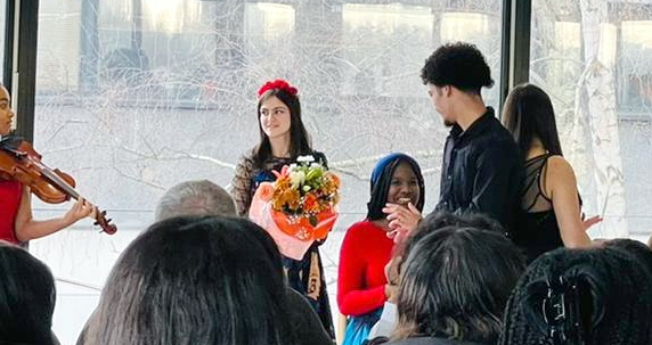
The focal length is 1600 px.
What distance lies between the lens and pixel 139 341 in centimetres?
186

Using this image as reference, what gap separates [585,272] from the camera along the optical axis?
2.05 m

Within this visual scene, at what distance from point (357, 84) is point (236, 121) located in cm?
61

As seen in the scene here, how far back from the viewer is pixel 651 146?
306 inches

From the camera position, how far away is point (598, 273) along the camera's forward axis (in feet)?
6.69

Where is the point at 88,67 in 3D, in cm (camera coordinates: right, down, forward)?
(-107, -47, 720)

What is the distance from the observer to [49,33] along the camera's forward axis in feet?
23.4

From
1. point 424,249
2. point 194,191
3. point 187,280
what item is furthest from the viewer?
point 194,191

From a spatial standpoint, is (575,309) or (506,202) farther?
(506,202)

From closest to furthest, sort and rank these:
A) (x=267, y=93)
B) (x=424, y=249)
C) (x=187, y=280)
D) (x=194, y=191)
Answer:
(x=187, y=280) < (x=424, y=249) < (x=194, y=191) < (x=267, y=93)

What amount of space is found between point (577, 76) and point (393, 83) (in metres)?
0.89

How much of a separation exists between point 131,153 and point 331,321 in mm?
1391

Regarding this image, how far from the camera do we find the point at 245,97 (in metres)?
7.38

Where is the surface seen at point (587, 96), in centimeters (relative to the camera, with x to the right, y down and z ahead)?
(126, -37, 770)

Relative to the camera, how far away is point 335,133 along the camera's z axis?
7520 mm

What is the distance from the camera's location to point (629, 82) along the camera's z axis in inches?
306

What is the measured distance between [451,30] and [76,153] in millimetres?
1848

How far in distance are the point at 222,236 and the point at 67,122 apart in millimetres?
5380

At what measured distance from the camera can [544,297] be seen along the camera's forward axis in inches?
81.0

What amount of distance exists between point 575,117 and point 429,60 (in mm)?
2131

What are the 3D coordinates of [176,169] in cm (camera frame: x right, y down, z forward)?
(-69, -2, 735)

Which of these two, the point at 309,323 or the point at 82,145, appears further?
the point at 82,145

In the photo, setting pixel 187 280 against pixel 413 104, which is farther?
pixel 413 104
